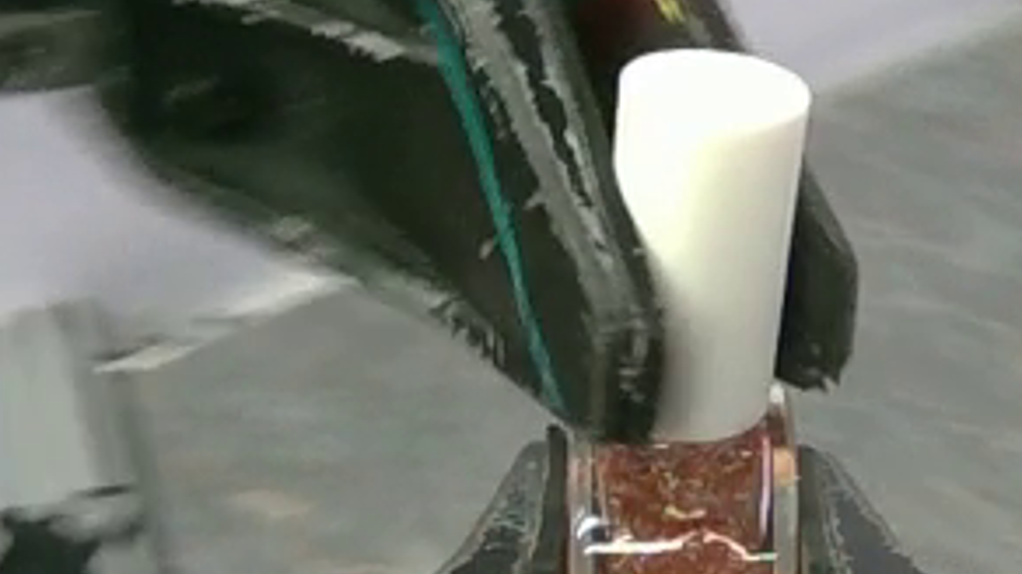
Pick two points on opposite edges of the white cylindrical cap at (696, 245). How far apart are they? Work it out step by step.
Actual size: about 3.2 cm
Edge pixels: (672, 437), (720, 55)
Apparent size = sqrt((720 - 672)^2 + (437 - 55)^2) = 385 px
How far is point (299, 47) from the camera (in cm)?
13.4
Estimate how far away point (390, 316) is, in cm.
78.3
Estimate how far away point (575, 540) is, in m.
0.119
